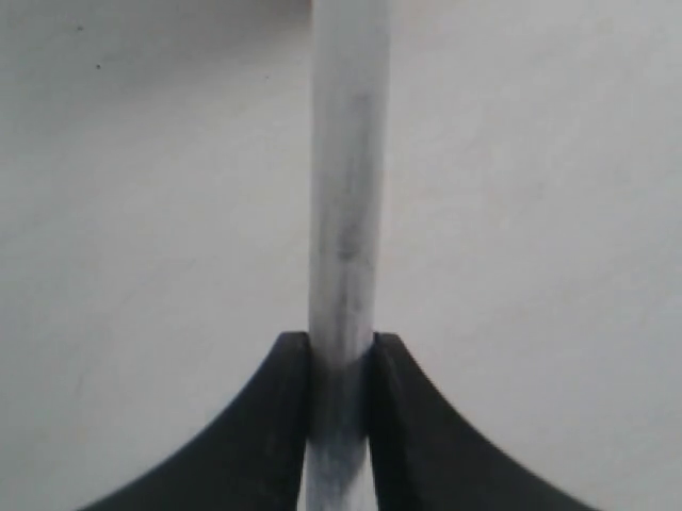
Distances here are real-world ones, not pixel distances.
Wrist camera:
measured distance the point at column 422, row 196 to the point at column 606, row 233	7.1 centimetres
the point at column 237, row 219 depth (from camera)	21.7 centimetres
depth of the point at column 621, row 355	20.9 centimetres
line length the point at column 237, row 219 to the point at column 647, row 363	17.3 centimetres
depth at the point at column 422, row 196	20.8 centimetres
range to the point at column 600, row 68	19.5 centimetres
